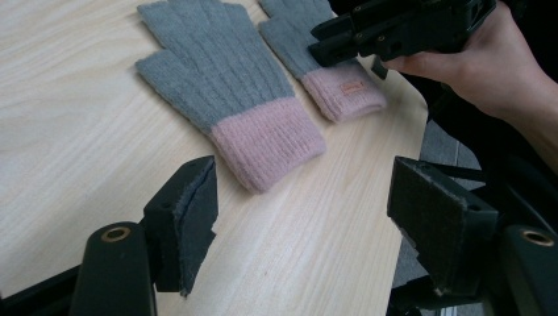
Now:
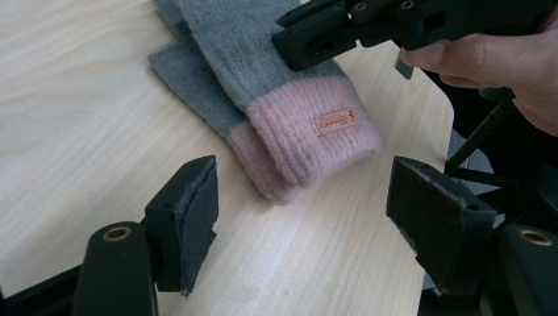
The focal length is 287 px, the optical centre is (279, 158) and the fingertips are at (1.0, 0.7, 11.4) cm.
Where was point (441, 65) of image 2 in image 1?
[403, 68]
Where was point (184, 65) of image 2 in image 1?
[169, 70]
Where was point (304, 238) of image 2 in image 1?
[282, 225]
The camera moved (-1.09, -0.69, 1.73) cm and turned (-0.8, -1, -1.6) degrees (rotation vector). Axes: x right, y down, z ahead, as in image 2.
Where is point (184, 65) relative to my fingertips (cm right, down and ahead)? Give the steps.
Match in image 1: (169, 70)
Lens distortion: small
With the camera's turn undone = (169, 70) rotated by (0.8, 1, 1.6) degrees = (177, 63)
Shift in x = 177 - 184 = -7 px, too small to triangulate
Depth ~ 16.9 cm
Right of the camera = (x - centre x) * depth / focal length = (184 - 279) * 16.9 / 287 = -5.6 cm
Down from the camera = (y - centre y) * depth / focal length = (65 - 158) * 16.9 / 287 = -5.5 cm
Offset = (right, down, depth) - fingertips = (-5.6, -5.5, 16.9) - (1.0, 0.7, 11.4) = (-6.6, -6.2, 5.5) cm
Would closing now pinch that exact spot? no
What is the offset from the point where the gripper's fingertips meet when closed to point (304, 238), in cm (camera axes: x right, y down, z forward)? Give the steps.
Match in image 1: (282, 225)
Lens distortion: small
With the camera's turn undone = (282, 225) rotated by (0.8, 1, 1.6) degrees = (285, 221)
Shift in x = 285 - 304 = -19 px
Pixels from centre = 285 - 279 = 6 px
Depth = (focal length * move right - pixels from centre * move ahead) / shift = (287 * (-1.09) - 6 * 1.73) / (-19) = (-312.83 - 10.38) / (-19) = -323.21 / (-19) = 17.0 cm
Right of the camera = (x - centre x) * depth / focal length = (304 - 279) * 17.0 / 287 = 1.5 cm
Down from the camera = (y - centre y) * depth / focal length = (238 - 158) * 17.0 / 287 = 4.7 cm
Offset = (right, down, depth) - fingertips = (1.5, 4.7, 17.0) - (1.0, 0.7, 11.4) = (0.5, 4.0, 5.6) cm
Would closing now pinch that exact spot? no
